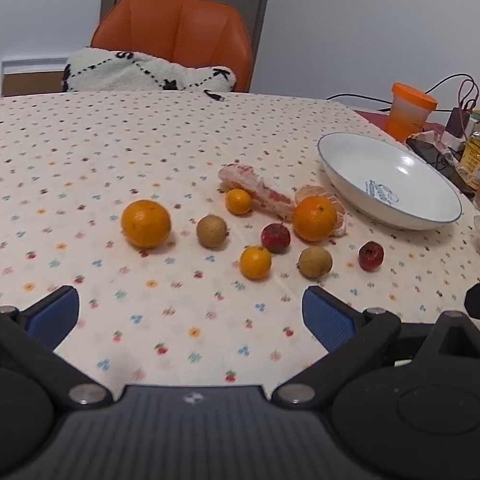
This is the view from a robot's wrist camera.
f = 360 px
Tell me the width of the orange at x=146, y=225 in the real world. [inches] 1.5 in
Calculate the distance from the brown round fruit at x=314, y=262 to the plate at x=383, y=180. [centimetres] 25.0 cm
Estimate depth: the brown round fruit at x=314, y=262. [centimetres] 26.9 cm
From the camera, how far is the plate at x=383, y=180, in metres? 0.440 m
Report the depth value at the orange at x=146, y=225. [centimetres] 26.5 cm
